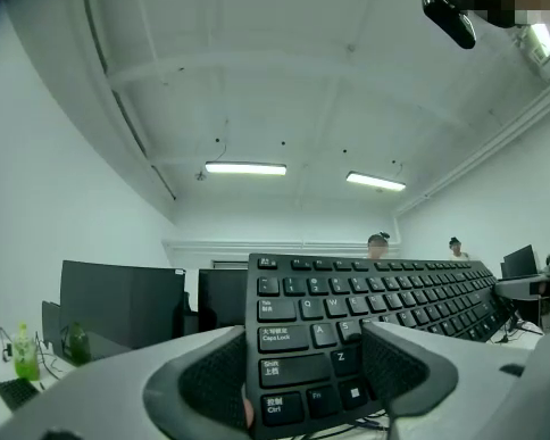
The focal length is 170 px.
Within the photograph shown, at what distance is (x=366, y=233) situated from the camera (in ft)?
12.03

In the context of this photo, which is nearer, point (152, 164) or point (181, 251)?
point (152, 164)

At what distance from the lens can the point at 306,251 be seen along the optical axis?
348.2 centimetres

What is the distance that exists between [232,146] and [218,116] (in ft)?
1.86

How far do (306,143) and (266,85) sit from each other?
3.681 ft

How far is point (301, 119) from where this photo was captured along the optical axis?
2431 millimetres

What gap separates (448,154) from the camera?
230.3 centimetres

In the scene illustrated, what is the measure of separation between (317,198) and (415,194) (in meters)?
2.30

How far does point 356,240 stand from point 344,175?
1.49 m

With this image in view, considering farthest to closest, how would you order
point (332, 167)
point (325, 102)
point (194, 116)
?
1. point (332, 167)
2. point (194, 116)
3. point (325, 102)

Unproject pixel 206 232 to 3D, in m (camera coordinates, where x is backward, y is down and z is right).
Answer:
(-3.728, 0.251, -1.510)

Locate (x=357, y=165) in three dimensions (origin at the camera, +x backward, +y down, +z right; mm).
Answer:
(-3089, -1114, 1574)

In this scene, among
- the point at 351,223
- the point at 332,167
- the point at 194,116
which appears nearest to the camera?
the point at 194,116

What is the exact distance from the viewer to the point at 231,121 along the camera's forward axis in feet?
8.17

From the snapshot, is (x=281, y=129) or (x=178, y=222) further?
(x=178, y=222)

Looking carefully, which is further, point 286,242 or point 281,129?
point 286,242

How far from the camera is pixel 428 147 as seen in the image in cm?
234.9

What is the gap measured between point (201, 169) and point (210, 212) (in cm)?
94.3

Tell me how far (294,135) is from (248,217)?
1.94m

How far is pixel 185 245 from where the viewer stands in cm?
341.4

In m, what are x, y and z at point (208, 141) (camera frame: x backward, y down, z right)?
(-2.811, -1.326, -1.136)

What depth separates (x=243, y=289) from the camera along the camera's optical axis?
1.188 feet

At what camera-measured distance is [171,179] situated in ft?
11.90
